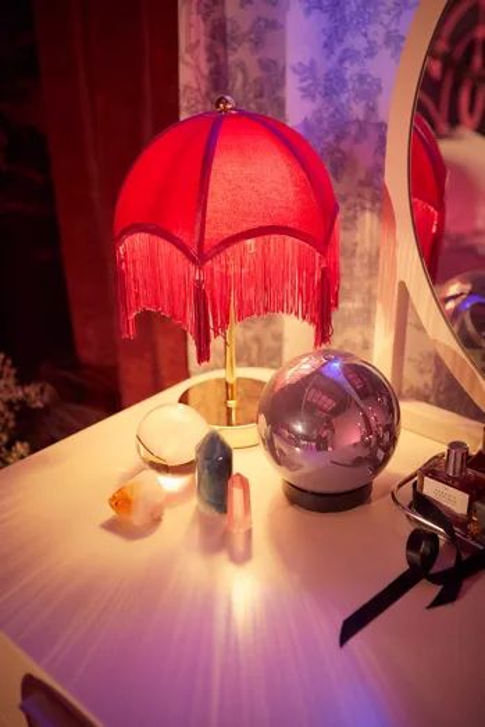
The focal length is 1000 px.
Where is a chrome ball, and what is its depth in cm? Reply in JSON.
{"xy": [328, 421], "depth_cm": 101.5}
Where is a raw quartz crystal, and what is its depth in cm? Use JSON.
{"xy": [213, 471], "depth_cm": 106.2}
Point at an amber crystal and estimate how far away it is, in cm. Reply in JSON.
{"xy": [139, 499], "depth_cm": 105.0}
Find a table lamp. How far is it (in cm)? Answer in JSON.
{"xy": [228, 243], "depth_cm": 105.6}
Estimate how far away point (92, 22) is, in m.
1.372
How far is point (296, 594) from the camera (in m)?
0.969
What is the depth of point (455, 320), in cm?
114.2
